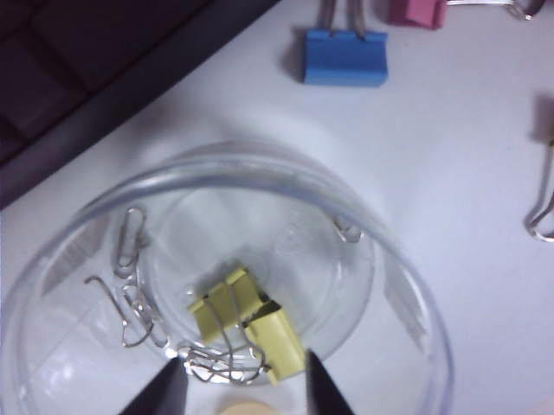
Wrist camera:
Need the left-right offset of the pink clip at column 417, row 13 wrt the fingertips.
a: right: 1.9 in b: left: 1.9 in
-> a
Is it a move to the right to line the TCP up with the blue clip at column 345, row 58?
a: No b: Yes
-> b
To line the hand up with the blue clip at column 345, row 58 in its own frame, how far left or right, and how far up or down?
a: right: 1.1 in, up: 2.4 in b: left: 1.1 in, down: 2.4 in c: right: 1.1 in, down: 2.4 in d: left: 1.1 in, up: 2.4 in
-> a
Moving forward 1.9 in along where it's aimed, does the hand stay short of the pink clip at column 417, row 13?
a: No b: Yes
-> b
